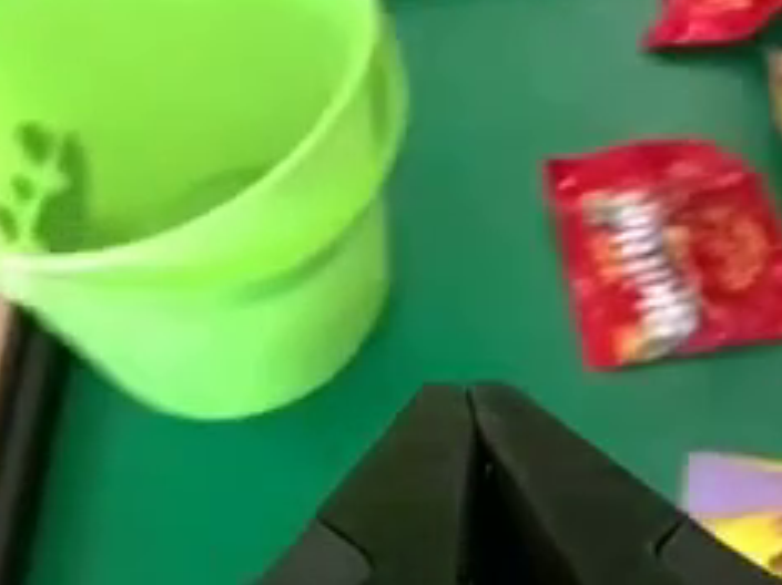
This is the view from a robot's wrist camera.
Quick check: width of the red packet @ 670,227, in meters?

That'd be about 0.070 meters.

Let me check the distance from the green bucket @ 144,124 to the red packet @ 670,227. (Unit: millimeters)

Somewhere around 185 millimeters.

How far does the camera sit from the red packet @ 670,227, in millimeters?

About 357 millimeters.

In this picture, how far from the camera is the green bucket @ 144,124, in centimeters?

About 38.3 centimeters from the camera.

